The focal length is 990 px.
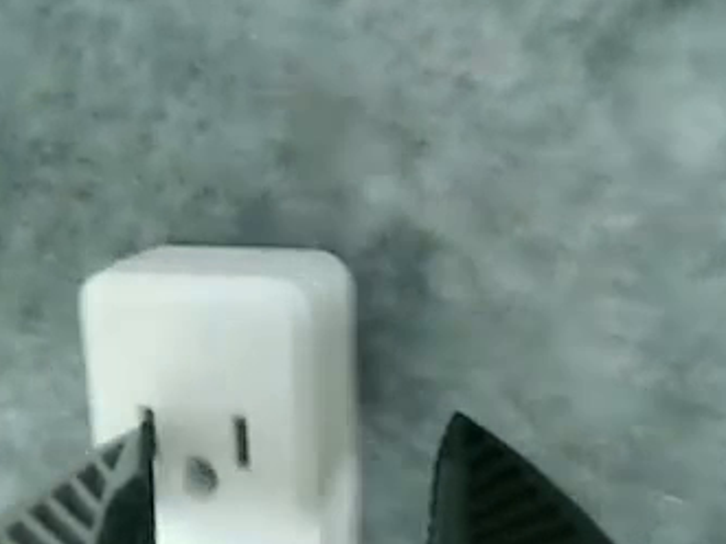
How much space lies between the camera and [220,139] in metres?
0.13

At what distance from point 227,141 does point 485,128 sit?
0.108 ft

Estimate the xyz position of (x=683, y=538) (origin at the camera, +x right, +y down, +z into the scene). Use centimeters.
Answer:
(4.3, 3.6, 13.8)

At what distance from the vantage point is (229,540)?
114mm

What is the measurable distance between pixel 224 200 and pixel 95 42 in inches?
1.04

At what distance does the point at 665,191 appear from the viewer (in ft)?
0.42

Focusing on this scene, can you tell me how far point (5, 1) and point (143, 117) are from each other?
23mm

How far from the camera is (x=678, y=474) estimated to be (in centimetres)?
13.6

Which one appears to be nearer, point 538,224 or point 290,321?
point 290,321

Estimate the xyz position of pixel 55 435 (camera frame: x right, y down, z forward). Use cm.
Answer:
(-4.4, 2.3, 13.8)

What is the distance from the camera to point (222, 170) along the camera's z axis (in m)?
0.13

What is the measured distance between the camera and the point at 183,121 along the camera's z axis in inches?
5.03

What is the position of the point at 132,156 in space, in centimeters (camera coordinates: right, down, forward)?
(-3.0, -1.5, 12.9)

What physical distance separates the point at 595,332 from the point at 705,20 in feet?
0.13

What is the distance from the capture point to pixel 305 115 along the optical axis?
127mm

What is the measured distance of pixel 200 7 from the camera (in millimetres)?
124

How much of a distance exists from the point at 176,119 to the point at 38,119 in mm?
19

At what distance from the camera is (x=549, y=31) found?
0.12m

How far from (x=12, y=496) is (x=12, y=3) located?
7.0 cm

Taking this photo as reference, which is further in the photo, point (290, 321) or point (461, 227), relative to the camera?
point (461, 227)
